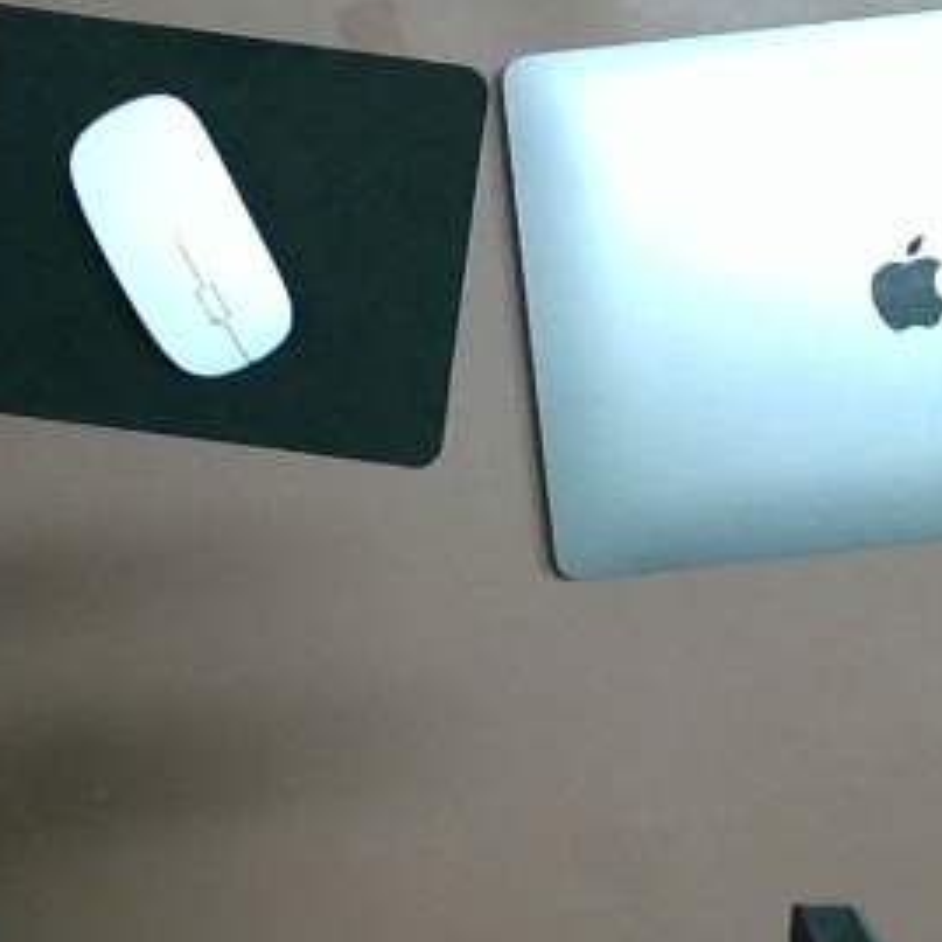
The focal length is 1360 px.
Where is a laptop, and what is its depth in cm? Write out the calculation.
Location: (880, 281)
Endpoints: (879, 20), (935, 536)
Size in the image = √((935 - 879)² + (536 - 20)²) = 519 px
Real size ≈ 20.8 cm
Distance = focal length × real size / size in the image = 1360 × 20.8 / 519 = 54.5 cm
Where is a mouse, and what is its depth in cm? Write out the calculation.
Location: (166, 211)
Endpoints: (113, 108), (243, 368)
Size in the image = √((243 - 113)² + (368 - 108)²) = 291 px
Real size ≈ 11.2 cm
Distance = focal length × real size / size in the image = 1360 × 11.2 / 291 = 52.3 cm
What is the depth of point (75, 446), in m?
0.555
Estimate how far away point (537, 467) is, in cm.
55.7
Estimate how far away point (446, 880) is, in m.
0.578
